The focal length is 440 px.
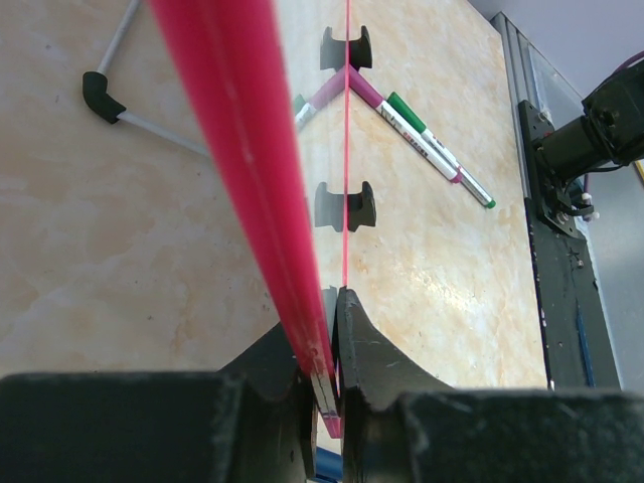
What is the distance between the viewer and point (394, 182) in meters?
0.337

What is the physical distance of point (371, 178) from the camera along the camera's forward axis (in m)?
0.325

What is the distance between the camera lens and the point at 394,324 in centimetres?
27.7

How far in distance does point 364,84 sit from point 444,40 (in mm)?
222

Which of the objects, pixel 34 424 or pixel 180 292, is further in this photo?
pixel 180 292

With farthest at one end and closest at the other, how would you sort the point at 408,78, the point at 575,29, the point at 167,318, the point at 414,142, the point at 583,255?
1. the point at 575,29
2. the point at 583,255
3. the point at 408,78
4. the point at 414,142
5. the point at 167,318

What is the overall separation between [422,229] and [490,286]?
8.4cm

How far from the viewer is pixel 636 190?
0.775 meters

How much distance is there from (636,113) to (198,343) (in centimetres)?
46.4

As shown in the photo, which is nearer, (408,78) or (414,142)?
(414,142)

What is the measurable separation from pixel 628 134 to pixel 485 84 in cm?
17.3

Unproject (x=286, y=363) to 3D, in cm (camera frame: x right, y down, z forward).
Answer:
(-0.7, 2.3, 8.1)

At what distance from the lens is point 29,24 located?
0.208 m

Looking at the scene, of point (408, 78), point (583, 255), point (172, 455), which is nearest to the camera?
point (172, 455)

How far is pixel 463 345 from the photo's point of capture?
310 mm

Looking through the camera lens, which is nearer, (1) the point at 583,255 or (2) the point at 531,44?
(1) the point at 583,255

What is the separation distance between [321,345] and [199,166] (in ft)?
0.607

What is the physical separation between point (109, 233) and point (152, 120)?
0.231ft

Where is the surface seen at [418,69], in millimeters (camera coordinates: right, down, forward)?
(97, -174, 438)

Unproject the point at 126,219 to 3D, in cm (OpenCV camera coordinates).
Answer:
(-9.0, -1.0, 20.0)

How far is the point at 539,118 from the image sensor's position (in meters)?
0.576

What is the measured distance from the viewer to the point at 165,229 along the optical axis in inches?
8.25

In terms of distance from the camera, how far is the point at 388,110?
360mm
